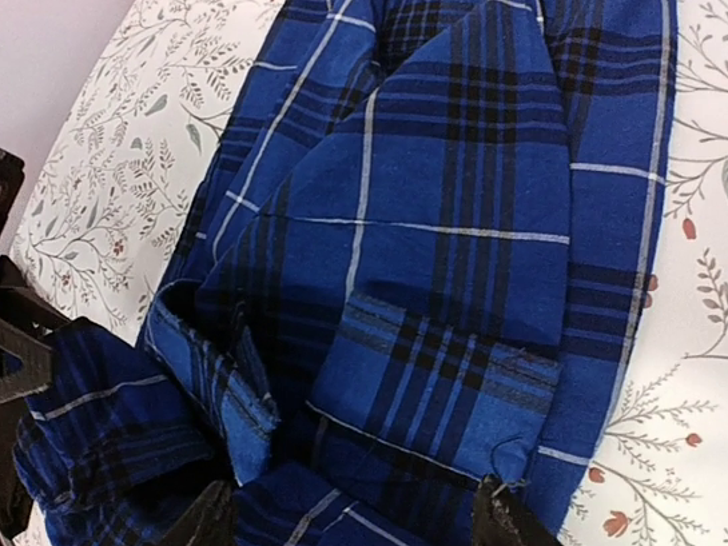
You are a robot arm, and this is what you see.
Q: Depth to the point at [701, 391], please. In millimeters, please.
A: 149 mm
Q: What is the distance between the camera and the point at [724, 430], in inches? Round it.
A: 6 in
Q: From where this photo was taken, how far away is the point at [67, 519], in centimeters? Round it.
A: 15 cm
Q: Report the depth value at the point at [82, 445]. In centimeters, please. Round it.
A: 16 cm
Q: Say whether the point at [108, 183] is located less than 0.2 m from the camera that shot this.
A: No
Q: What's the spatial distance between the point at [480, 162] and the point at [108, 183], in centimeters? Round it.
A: 33 cm
